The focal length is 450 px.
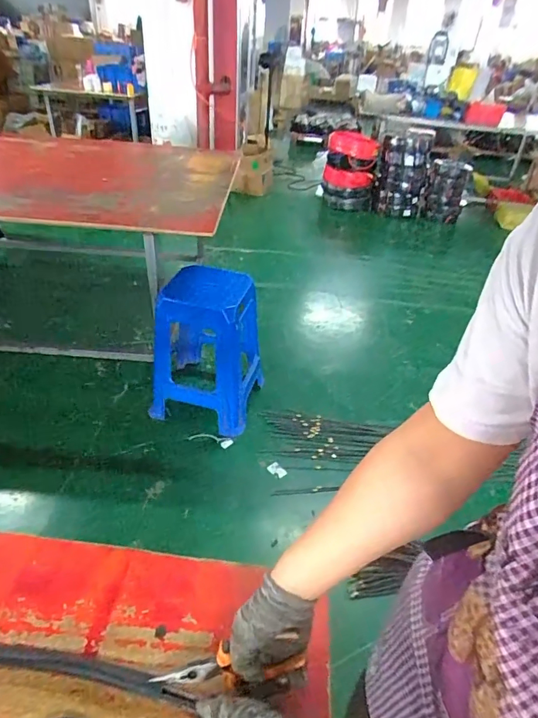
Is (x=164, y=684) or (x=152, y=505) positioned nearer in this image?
(x=164, y=684)

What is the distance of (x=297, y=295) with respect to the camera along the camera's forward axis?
2.90m

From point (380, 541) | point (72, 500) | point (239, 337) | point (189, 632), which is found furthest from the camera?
point (239, 337)

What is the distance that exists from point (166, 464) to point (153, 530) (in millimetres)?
262

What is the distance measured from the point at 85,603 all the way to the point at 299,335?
6.598 feet

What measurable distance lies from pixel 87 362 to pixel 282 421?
904 millimetres

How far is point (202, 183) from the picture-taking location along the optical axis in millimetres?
1967

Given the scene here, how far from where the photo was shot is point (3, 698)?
465 millimetres

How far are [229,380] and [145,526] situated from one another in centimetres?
64.8

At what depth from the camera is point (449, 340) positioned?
94.87 inches

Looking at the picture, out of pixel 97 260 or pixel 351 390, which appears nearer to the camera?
pixel 351 390

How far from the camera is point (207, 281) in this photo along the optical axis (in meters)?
1.71

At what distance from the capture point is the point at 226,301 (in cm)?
167.2

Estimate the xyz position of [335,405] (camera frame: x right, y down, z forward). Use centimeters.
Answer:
(29.9, 20.9, 201.1)

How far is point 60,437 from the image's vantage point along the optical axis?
1.83 metres

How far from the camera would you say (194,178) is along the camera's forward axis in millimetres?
2016

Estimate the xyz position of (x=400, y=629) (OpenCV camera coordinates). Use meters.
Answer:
(0.181, 0.371, 0.615)

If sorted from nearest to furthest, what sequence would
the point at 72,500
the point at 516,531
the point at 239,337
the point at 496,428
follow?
the point at 516,531 → the point at 496,428 → the point at 72,500 → the point at 239,337

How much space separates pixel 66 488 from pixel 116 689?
119.0 cm

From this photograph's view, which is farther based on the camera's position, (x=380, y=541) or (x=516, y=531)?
(x=380, y=541)

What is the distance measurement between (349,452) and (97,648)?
1.37 m

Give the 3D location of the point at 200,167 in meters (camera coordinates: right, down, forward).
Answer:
(-0.327, -0.915, 2.140)

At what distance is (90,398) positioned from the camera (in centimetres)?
195.0
